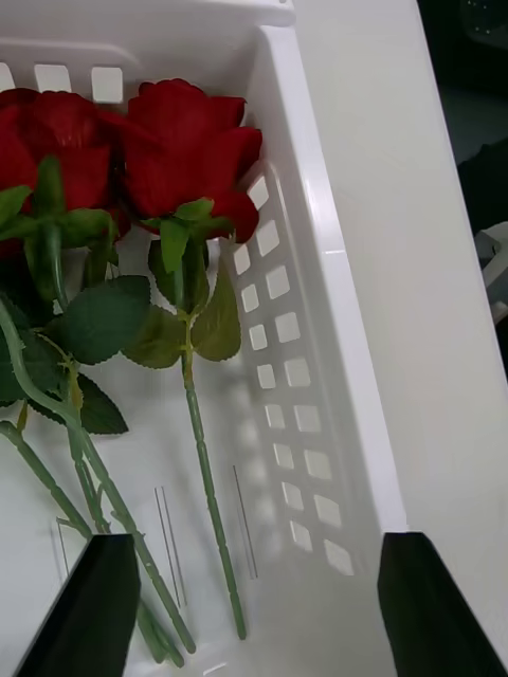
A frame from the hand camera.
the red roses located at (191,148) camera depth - 19 centimetres
